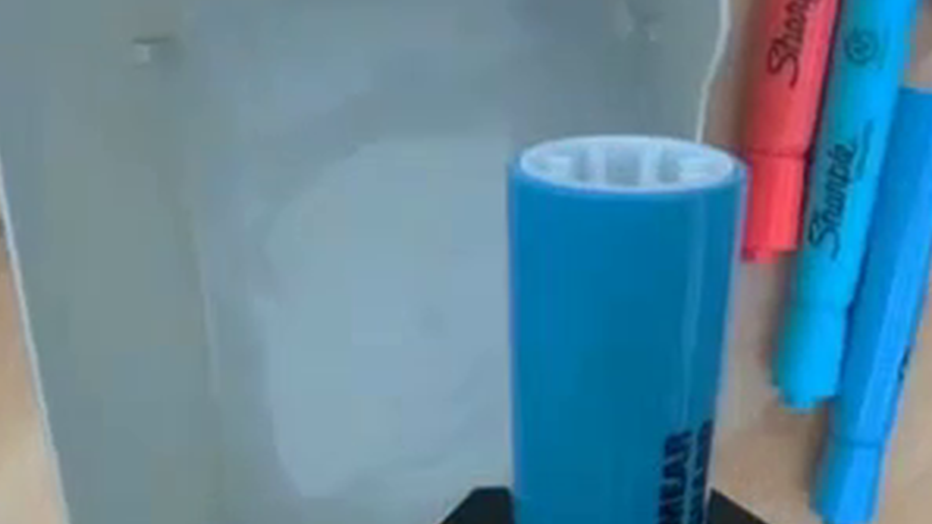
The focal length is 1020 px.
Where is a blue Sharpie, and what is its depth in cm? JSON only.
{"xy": [622, 202], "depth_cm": 7.3}
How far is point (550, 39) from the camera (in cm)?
25.6
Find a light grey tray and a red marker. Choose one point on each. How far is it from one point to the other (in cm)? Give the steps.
Light grey tray: at (274, 64), depth ≈ 26.1 cm
Red marker: at (786, 45), depth ≈ 24.2 cm
Difference across the image ≈ 12.6 cm
Depth difference = 26.1 - 24.2 = 1.9 cm
Total distance = sqrt(difference across the image^2 + depth difference^2) = sqrt(12.6^2 + 1.9^2) = 12.7 cm
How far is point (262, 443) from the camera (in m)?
0.296
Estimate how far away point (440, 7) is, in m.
0.255
